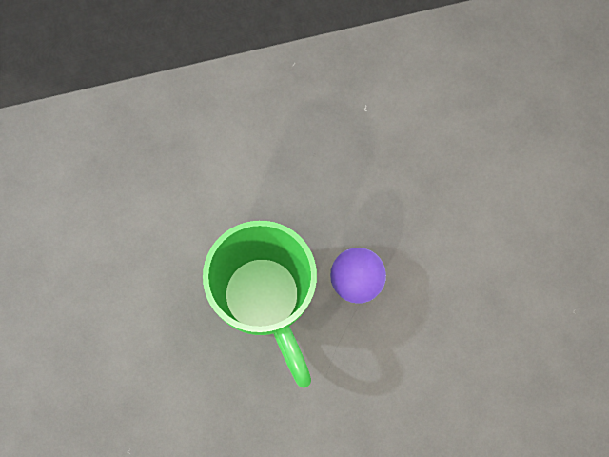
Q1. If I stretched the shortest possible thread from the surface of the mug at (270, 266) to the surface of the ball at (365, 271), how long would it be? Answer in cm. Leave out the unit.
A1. 2.0

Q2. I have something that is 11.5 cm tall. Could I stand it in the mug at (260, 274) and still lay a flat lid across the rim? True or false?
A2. false

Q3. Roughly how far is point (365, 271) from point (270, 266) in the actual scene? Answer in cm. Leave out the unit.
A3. 8.0

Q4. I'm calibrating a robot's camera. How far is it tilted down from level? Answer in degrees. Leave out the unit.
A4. 73

